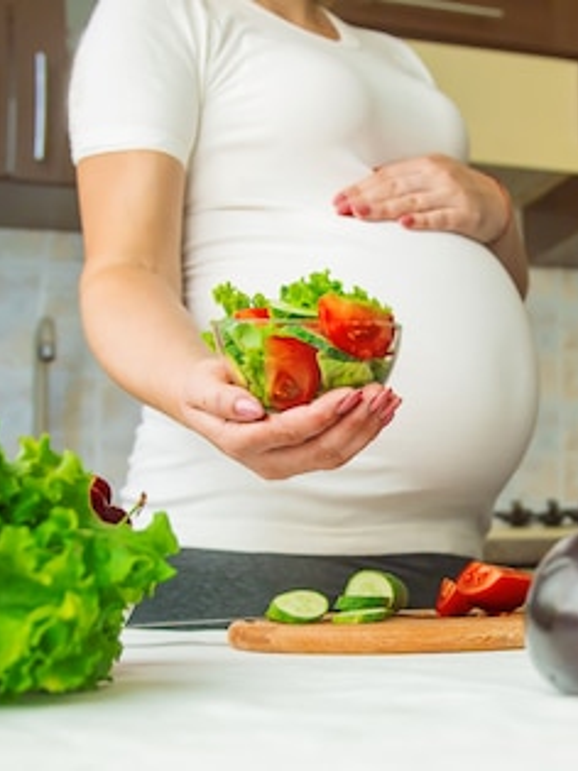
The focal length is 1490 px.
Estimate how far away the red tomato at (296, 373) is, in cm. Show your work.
Edge pixels: (287, 336), (287, 410)
True size ≈ 4.1 cm
Size in the image = 410 - 336 = 74 px
Distance = focal length · true size / size in the image = 1490 · 4.1 / 74 = 82.6 cm
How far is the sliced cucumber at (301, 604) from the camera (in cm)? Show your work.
Edge pixels: (267, 606), (330, 606)
True size ≈ 3.7 cm
Size in the image = 330 - 267 = 63 px
Distance = focal length · true size / size in the image = 1490 · 3.7 / 63 = 87.5 cm
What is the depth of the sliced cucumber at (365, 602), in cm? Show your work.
Edge pixels: (334, 605), (398, 603)
True size ≈ 3.9 cm
Size in the image = √((398 - 334)² + (605 - 603)²) = 64 px
Distance = focal length · true size / size in the image = 1490 · 3.9 / 64 = 90.8 cm
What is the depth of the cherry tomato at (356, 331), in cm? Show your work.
Edge pixels: (318, 326), (396, 326)
True size ≈ 4.3 cm
Size in the image = 396 - 318 = 78 px
Distance = focal length · true size / size in the image = 1490 · 4.3 / 78 = 82.1 cm
